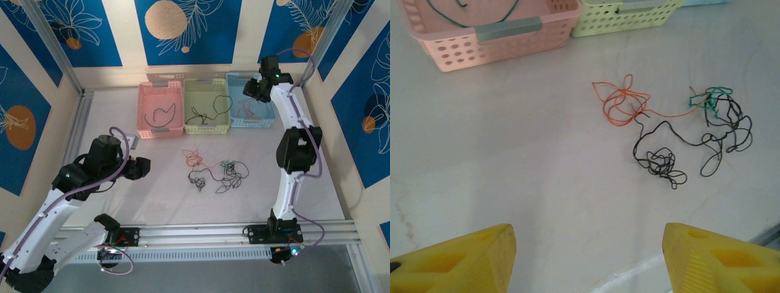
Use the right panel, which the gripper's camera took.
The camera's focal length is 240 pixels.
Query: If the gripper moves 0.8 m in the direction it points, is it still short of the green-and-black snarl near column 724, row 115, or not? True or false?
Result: False
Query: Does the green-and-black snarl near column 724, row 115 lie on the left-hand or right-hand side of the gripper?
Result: Right
